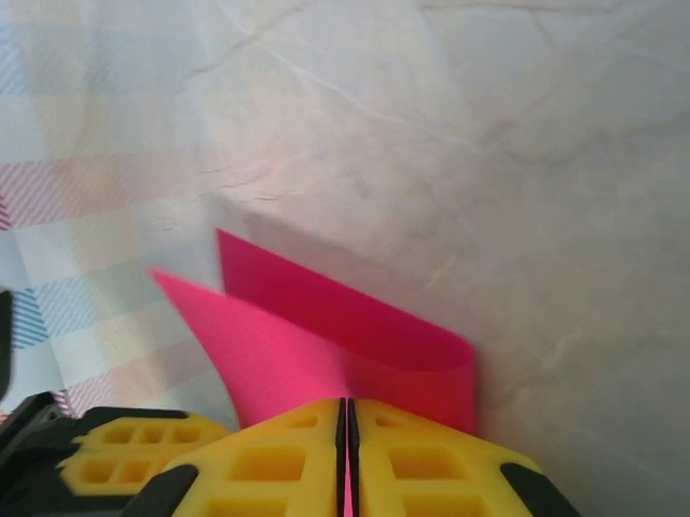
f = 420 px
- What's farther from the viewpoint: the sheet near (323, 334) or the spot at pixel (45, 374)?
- The spot at pixel (45, 374)
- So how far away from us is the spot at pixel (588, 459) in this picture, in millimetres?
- 66 mm
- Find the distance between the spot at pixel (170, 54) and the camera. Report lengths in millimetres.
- 124 mm
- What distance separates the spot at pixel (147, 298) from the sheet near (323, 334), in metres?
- 0.134 m
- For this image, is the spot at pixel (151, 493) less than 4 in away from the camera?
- Yes
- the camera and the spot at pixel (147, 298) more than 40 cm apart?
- No
